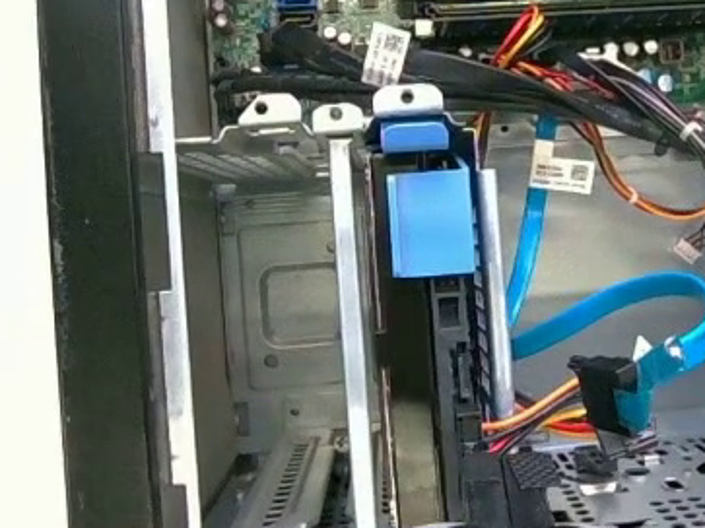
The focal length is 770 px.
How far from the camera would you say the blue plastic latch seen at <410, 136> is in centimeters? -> It's roughly 18.9 cm from the lens.
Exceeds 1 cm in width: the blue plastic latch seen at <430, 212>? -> yes
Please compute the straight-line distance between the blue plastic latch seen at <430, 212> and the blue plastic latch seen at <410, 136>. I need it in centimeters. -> Approximately 2.0 cm.
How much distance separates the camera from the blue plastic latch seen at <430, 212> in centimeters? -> Maybe 19.3 cm.
